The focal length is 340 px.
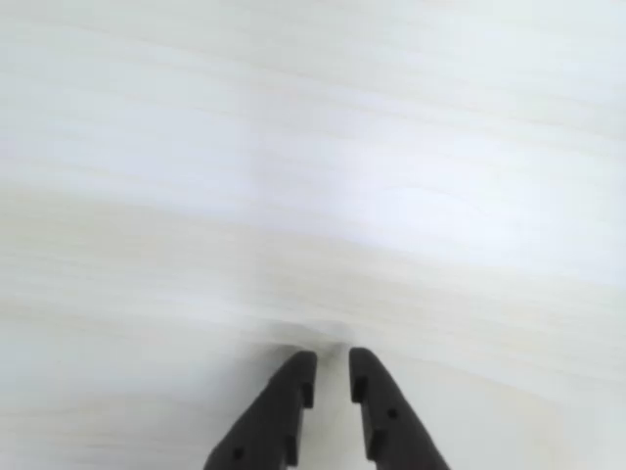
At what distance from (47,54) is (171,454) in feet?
0.507

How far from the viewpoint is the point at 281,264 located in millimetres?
127

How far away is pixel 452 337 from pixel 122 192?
13.4 centimetres

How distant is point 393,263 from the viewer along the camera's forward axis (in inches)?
5.02

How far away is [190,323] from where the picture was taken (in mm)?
127

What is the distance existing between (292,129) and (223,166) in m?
0.029

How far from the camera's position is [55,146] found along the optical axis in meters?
0.124

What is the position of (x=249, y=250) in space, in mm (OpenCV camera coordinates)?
(-13, -3, 126)

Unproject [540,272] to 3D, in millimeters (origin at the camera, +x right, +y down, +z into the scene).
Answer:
(96, 6, 129)

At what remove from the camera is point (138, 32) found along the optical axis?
12.3 cm

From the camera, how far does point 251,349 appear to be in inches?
4.93

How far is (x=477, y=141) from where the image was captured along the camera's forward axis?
0.127 meters

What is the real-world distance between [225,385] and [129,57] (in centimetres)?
12.5

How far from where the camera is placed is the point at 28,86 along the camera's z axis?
123 mm

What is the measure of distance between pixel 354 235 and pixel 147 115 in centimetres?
8.8

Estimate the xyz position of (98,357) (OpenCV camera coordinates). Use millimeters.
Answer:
(-69, 37, 126)

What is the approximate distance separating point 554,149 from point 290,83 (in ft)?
0.333

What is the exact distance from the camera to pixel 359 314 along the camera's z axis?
12.8 centimetres
